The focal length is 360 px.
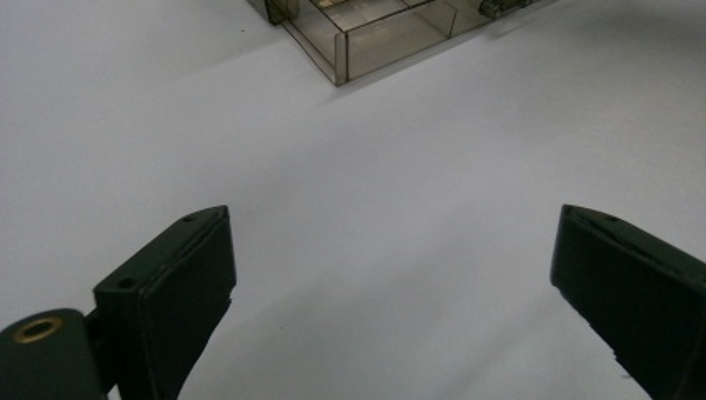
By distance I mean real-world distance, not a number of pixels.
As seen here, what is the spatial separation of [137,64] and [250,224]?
0.439 feet

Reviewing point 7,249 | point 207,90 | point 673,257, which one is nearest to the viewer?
point 673,257

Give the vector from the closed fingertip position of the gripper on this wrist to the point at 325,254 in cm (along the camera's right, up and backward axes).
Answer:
(-2.0, -1.3, -2.7)

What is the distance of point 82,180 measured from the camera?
0.16 m

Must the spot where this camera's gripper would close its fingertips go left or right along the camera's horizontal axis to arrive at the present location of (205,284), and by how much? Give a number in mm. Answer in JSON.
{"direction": "left", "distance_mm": 39}

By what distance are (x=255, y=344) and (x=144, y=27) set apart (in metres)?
0.21

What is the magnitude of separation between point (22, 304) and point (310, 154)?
0.402 ft

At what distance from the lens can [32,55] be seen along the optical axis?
0.21 meters

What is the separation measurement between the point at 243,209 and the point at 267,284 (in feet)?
0.12

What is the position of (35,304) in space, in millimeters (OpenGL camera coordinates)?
(-115, -38, -130)

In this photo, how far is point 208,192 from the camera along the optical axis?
15.7 cm

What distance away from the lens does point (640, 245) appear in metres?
0.07

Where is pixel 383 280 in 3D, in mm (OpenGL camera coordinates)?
(11, -30, -135)

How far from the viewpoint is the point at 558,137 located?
174 mm

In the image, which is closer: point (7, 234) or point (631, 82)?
point (7, 234)

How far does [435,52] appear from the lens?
0.21 m

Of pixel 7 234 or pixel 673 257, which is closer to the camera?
pixel 673 257

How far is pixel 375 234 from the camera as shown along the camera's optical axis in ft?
0.48

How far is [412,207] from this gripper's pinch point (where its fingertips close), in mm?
42

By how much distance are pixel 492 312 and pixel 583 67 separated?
0.522 ft

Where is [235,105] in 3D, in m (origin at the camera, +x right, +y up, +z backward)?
(-0.061, 0.049, -0.187)

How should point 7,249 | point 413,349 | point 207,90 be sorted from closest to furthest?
point 413,349
point 7,249
point 207,90

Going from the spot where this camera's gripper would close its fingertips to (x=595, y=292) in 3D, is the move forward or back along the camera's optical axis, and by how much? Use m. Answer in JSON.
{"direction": "back", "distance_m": 0.038}

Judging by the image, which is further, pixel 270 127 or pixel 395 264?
pixel 270 127

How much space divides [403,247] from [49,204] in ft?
0.50

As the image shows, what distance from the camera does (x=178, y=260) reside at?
0.210 feet

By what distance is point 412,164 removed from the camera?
165mm
